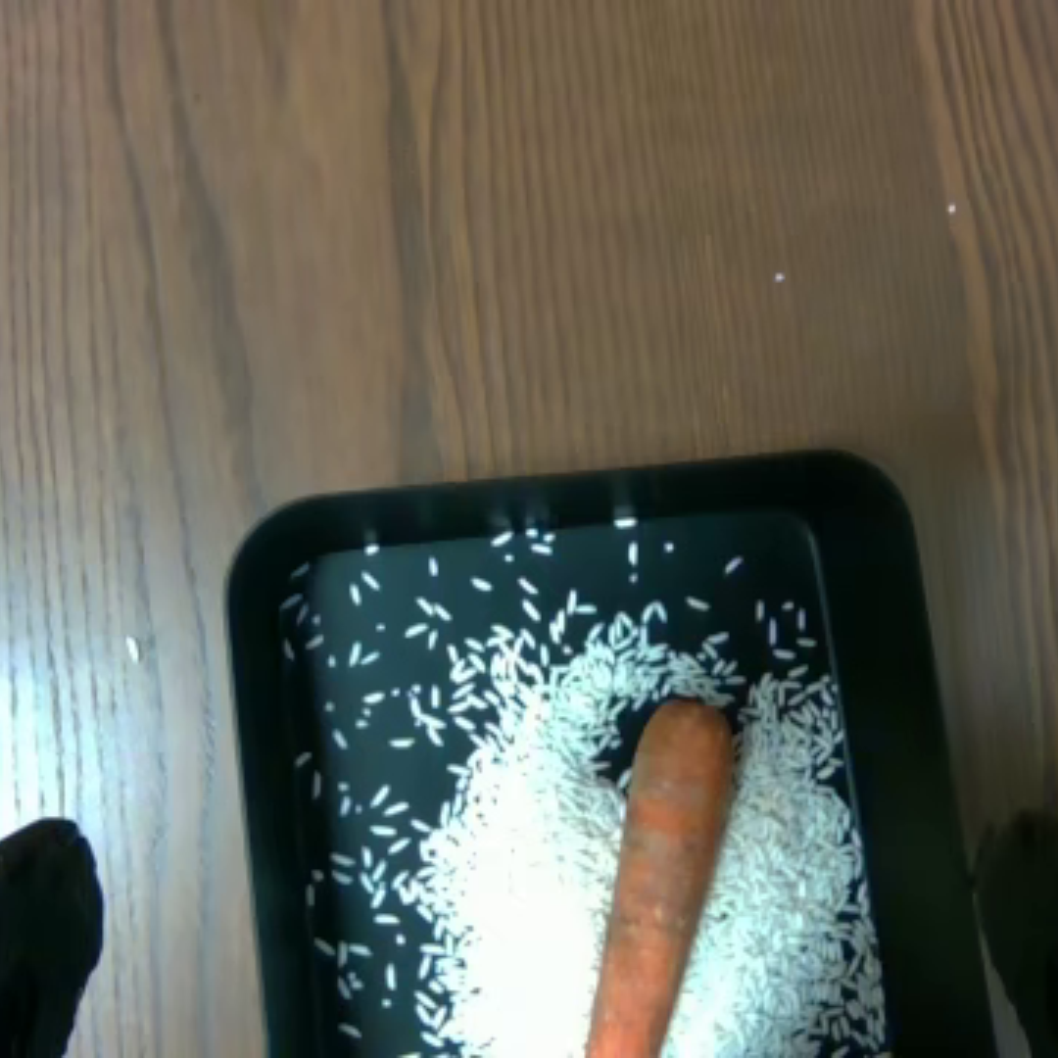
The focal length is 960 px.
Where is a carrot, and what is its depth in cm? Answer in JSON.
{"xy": [686, 747], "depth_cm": 26.5}
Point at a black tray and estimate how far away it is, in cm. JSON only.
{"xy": [809, 509], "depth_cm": 29.8}
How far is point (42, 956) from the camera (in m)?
0.088
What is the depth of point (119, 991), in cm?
25.6
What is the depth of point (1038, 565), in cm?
32.2
